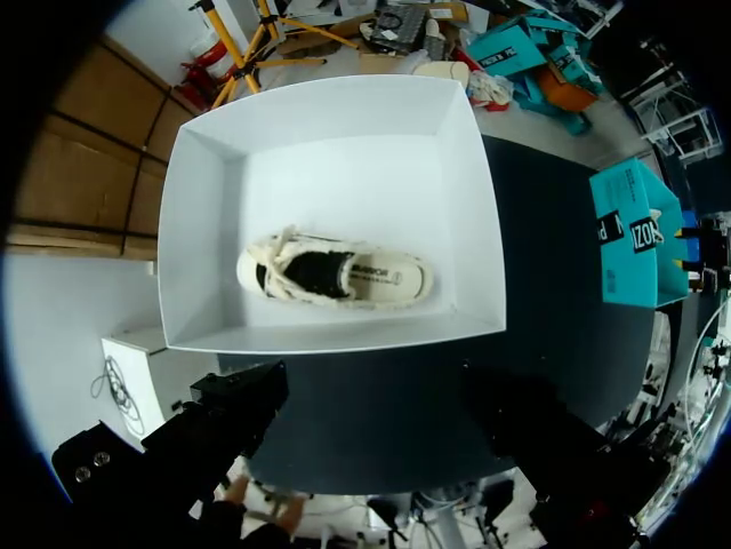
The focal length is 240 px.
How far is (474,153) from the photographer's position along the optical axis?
22.2 centimetres

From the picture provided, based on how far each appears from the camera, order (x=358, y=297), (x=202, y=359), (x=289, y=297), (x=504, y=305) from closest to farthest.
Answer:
(x=504, y=305), (x=289, y=297), (x=358, y=297), (x=202, y=359)

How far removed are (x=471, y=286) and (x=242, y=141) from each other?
397 mm

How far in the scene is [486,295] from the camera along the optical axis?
243mm

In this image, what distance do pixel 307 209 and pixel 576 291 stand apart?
51.1cm

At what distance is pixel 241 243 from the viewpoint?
0.34m

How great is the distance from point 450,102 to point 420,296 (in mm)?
273

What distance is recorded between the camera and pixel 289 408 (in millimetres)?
343

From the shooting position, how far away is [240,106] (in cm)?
21.3

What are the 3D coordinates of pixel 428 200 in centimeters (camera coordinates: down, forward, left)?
(-12.0, 34.2, -8.5)

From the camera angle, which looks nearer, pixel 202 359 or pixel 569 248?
pixel 569 248

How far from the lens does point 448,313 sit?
328 millimetres

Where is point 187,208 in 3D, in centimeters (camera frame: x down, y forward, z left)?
(-9.9, 25.1, 25.4)

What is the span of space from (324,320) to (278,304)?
0.07 meters

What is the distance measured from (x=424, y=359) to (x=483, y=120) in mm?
1452

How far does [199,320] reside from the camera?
27.3 cm

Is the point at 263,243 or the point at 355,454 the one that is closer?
the point at 263,243

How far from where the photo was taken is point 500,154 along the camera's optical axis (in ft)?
1.13

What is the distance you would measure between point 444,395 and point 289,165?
44.3cm

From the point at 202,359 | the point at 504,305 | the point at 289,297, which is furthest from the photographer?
the point at 202,359

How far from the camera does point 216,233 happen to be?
1.078 feet

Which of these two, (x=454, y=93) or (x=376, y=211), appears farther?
(x=376, y=211)

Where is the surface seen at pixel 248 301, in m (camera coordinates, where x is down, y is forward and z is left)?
(0.032, 0.339, 0.192)
